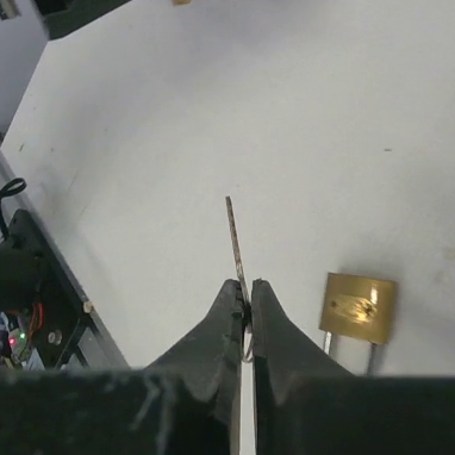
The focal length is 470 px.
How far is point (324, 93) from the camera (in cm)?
28.3
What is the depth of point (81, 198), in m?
0.44
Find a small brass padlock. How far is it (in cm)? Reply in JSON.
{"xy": [359, 304], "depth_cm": 23.1}
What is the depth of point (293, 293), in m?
0.27
